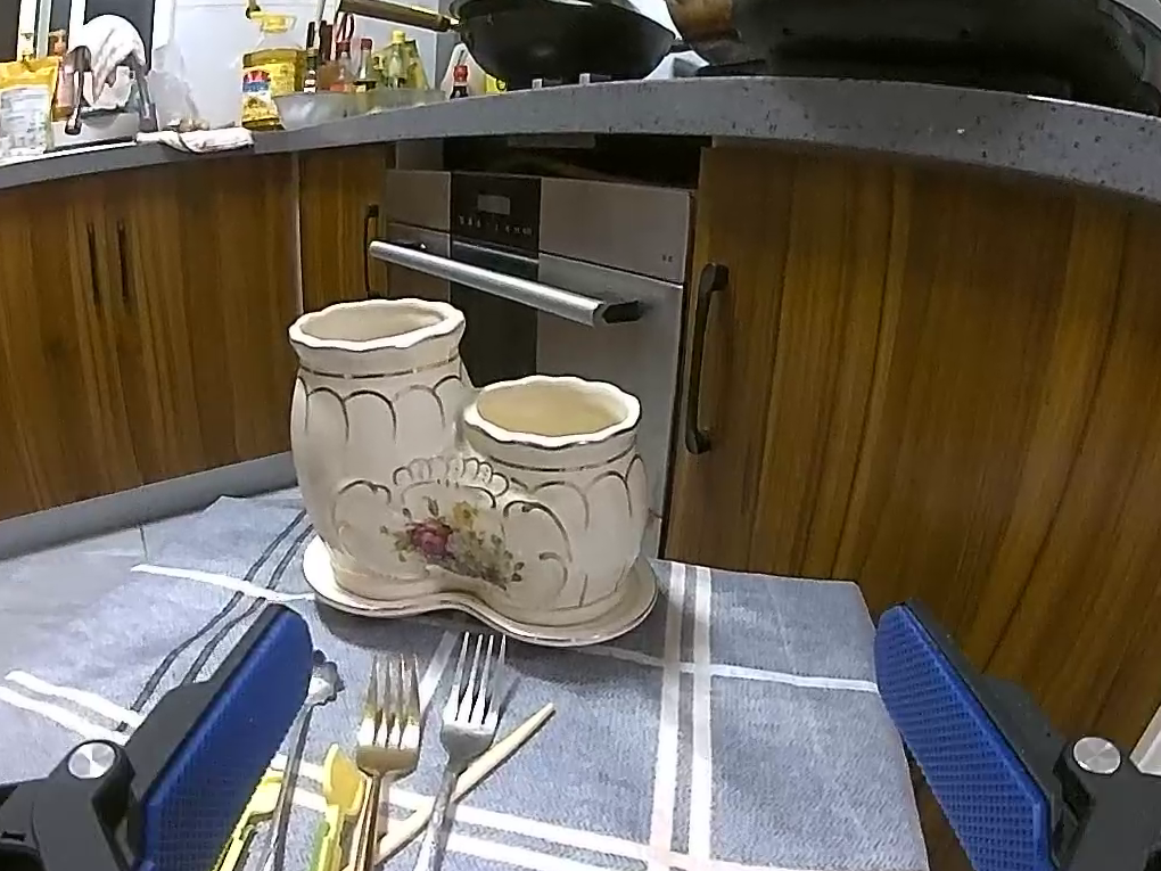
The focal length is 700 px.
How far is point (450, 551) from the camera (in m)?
0.315
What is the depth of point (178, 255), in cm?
116.4
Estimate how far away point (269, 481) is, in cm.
144.4
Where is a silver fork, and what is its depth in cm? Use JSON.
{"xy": [471, 717], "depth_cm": 28.7}
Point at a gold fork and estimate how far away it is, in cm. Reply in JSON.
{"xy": [389, 707], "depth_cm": 28.6}
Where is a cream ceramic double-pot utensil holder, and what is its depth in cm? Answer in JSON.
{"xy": [503, 496], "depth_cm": 29.2}
